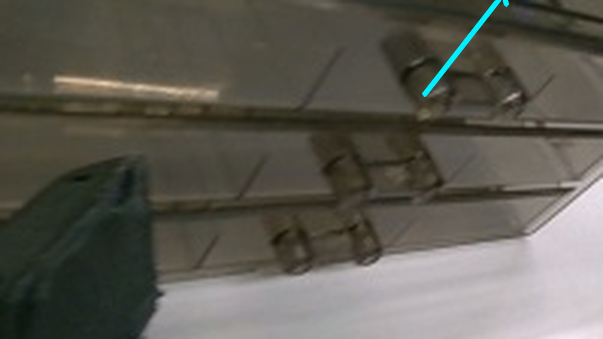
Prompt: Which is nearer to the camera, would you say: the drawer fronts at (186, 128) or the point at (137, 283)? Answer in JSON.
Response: {"result": "point at (137, 283)"}

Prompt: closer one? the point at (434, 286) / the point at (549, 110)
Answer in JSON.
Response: {"result": "point at (549, 110)"}

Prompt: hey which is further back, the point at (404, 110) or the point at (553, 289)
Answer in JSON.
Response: {"result": "point at (553, 289)"}

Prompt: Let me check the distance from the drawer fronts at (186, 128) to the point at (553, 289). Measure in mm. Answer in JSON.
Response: {"result_mm": 187}

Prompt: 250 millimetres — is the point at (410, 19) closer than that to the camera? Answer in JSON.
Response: {"result": true}

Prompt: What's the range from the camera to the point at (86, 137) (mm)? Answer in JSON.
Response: {"result_mm": 125}

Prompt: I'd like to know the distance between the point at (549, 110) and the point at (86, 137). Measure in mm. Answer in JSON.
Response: {"result_mm": 126}

